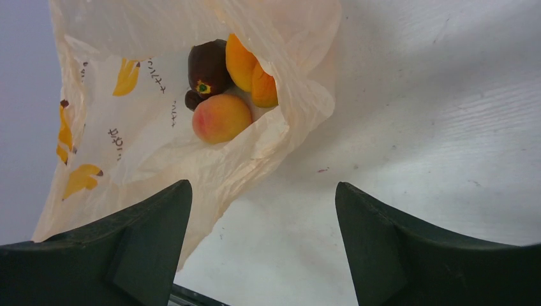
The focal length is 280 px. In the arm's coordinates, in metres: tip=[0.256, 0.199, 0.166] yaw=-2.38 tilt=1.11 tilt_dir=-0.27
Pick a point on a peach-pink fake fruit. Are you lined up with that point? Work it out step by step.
Peach-pink fake fruit: pixel (222, 115)
Going straight down, the gripper lands at: (385, 172)
Error right in the picture ≈ -0.190 m
Error up in the picture ≈ 0.069 m
Picture right, in the arm's axes = (cos(yaw), sin(yaw)) = (cos(-2.38), sin(-2.38)) = (-0.724, -0.690)
Picture up, in the arm's axes = (-sin(yaw), cos(yaw)) = (0.690, -0.724)
Move = error right * picture right + error up * picture up = -0.190 * (-0.724, -0.690) + 0.069 * (0.690, -0.724) = (0.185, 0.081) m
Target = tip + move = (0.256, 0.199) + (0.185, 0.081) = (0.441, 0.280) m
Distance to move = sqrt(0.185^2 + 0.081^2) = 0.202 m
Lined up (within 0.02 m)? 0.202 >= 0.02, so no
